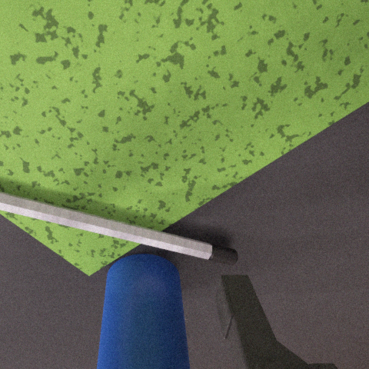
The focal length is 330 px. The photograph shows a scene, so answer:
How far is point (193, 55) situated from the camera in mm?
106

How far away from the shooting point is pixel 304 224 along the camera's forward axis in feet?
0.504

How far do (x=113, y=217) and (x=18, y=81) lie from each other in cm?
6.4

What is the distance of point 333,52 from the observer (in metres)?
0.111

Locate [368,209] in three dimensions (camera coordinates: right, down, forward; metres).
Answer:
(0.076, 0.011, 0.152)

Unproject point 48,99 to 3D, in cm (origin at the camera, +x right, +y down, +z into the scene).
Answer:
(-4.6, -2.9, 10.7)

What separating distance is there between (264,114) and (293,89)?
0.011 meters

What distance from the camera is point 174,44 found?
103mm

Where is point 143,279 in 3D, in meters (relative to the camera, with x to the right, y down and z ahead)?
(-0.018, 0.041, 0.142)

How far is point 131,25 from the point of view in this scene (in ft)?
0.322

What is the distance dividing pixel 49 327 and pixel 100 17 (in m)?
0.164

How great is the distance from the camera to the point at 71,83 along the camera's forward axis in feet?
0.346

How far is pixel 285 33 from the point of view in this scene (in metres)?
0.105

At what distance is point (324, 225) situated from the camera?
0.155m

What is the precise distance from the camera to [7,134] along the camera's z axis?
0.113 m

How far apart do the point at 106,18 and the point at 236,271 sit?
4.94 inches
